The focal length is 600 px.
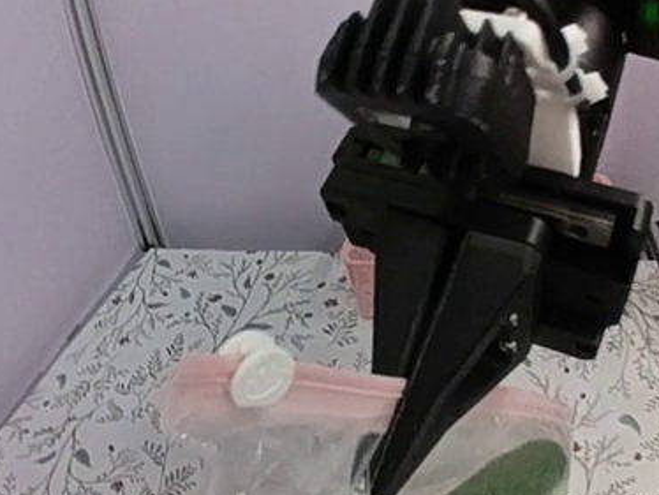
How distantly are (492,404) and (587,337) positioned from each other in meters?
0.04

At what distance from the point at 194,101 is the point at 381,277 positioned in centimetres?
68.1

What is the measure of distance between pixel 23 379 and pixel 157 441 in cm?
23.0

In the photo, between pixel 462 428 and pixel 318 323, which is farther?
pixel 318 323

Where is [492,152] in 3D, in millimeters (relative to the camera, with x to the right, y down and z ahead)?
(32, -18, 113)

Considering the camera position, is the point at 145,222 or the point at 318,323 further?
the point at 145,222

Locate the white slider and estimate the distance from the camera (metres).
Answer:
[254,377], 0.122 metres

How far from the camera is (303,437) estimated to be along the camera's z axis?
0.458 feet

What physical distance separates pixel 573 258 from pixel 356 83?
109mm

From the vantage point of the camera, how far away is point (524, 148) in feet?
0.40

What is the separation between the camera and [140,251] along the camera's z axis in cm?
91.4

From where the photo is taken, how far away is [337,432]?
5.73 inches

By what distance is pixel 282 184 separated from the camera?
0.83m

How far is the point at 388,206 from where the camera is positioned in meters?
0.18

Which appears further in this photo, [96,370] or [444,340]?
[96,370]

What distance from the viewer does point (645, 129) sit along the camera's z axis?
66.8 centimetres

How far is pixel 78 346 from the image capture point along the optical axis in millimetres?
698

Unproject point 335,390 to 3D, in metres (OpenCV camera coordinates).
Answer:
(0.001, 0.034, 0.140)
